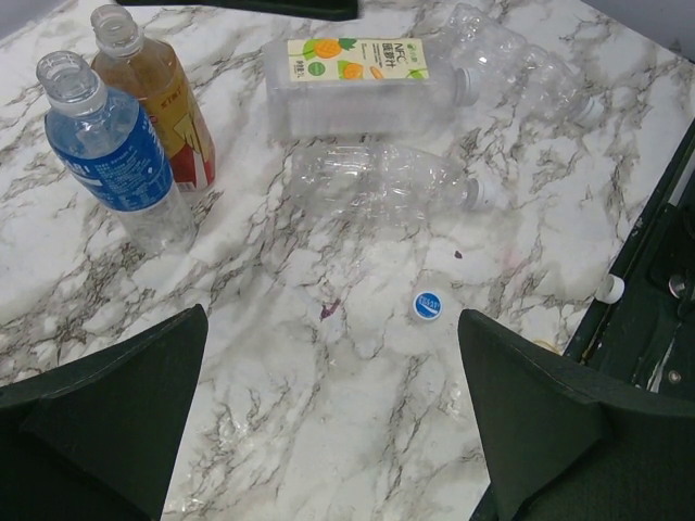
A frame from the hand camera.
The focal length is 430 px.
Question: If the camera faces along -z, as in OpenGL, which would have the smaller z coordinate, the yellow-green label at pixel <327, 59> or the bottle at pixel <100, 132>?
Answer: The yellow-green label.

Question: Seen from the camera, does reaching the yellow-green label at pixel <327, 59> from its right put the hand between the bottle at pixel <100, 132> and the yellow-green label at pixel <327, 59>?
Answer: No.

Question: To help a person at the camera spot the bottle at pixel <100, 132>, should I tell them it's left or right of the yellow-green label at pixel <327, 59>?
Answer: Left.

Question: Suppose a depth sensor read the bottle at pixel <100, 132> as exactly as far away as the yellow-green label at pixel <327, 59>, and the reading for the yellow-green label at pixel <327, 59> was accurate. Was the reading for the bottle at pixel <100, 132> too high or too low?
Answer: Too high.

